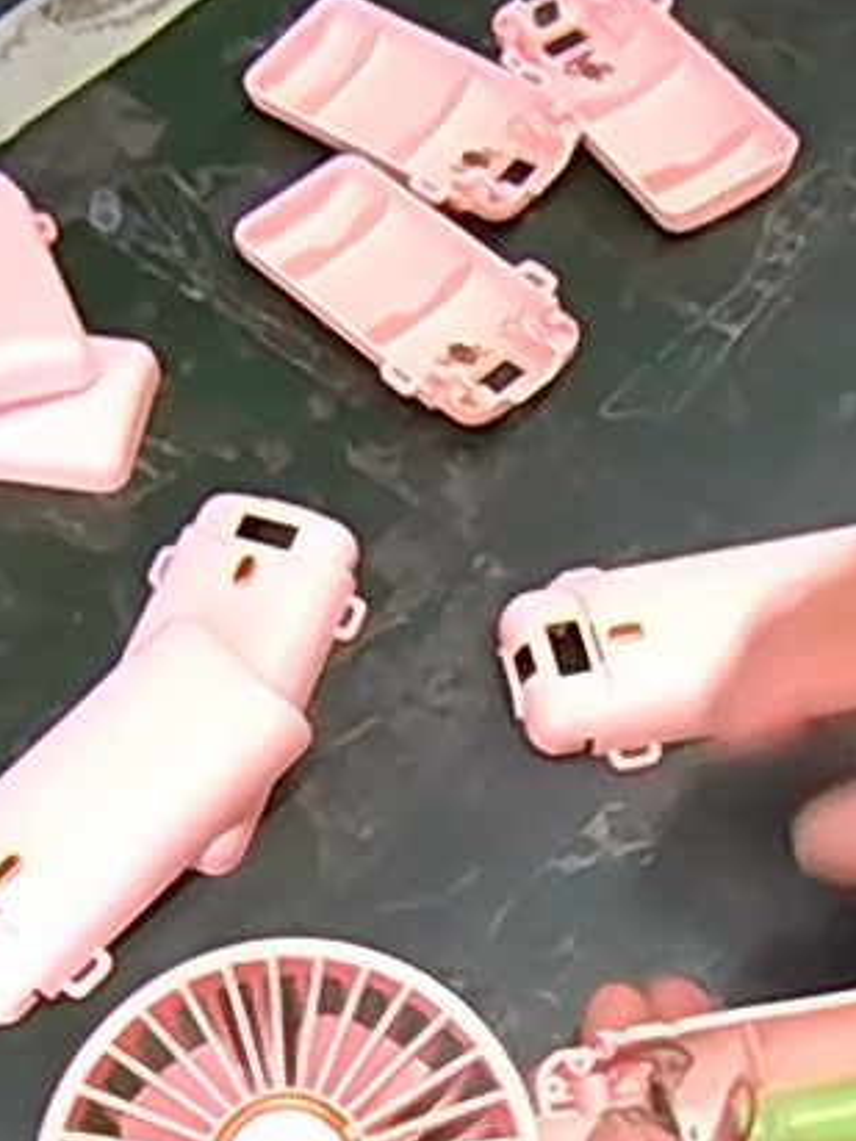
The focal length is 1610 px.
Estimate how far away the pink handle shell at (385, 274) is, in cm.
42.7
